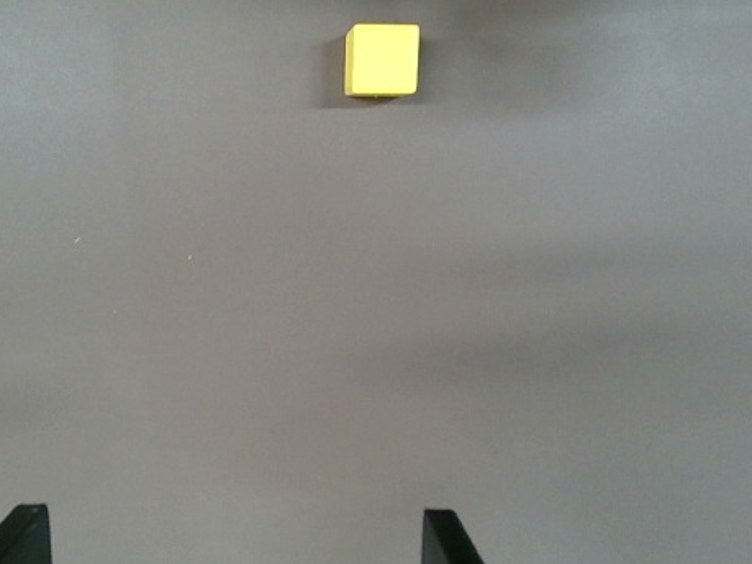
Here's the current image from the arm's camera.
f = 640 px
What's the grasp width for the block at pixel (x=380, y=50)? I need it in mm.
53 mm.
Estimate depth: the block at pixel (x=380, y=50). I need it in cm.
47.5 cm.
